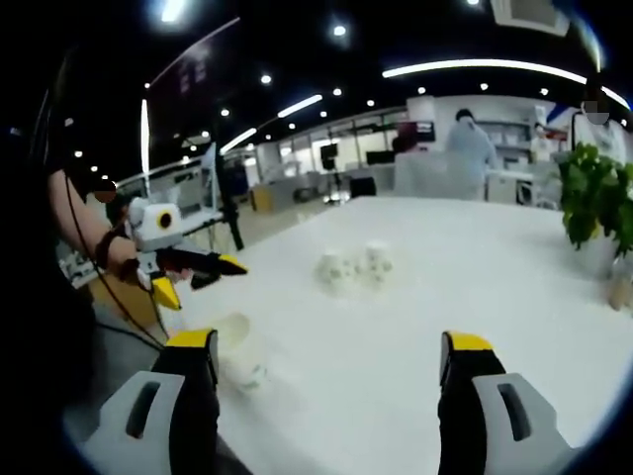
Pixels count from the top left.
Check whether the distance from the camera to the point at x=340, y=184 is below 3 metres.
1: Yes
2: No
2: No
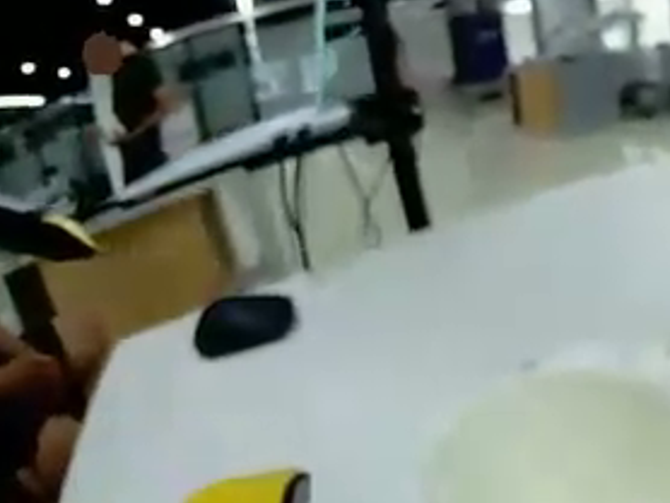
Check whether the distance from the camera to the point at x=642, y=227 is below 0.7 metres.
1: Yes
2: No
1: Yes
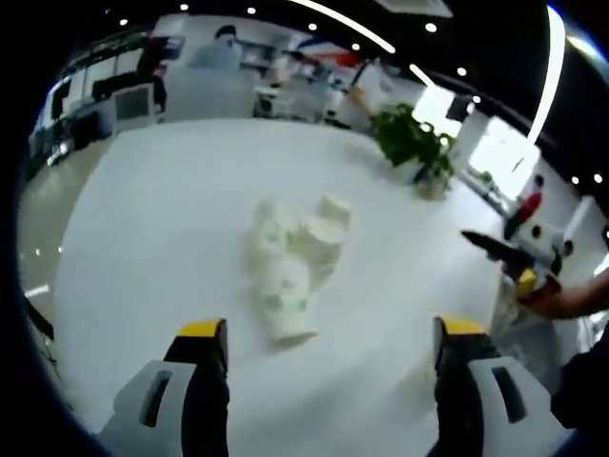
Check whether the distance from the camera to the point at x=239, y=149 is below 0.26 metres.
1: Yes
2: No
2: No
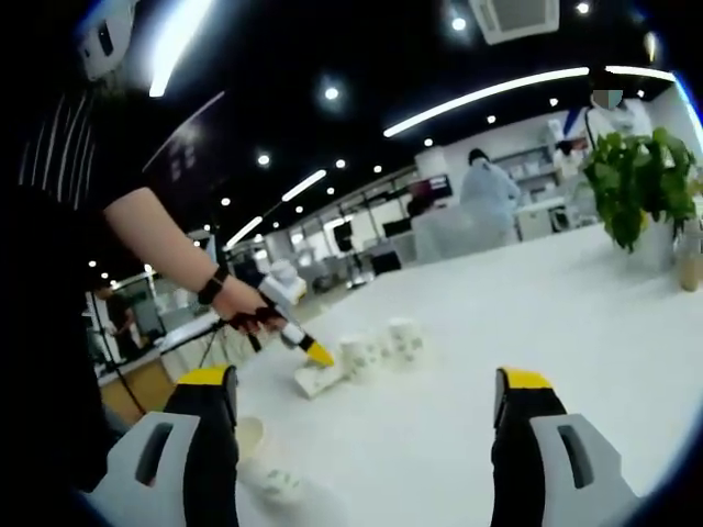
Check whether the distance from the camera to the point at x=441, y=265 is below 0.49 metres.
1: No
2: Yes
1: No
